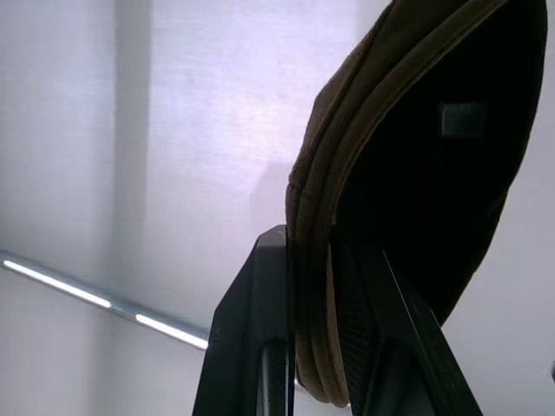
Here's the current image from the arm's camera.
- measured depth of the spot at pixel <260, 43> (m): 0.567
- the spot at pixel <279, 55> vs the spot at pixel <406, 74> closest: spot at pixel <406, 74>
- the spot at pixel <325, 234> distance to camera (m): 0.083
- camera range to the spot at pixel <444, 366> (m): 0.060
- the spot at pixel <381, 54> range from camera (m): 0.074
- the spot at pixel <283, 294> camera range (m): 0.067
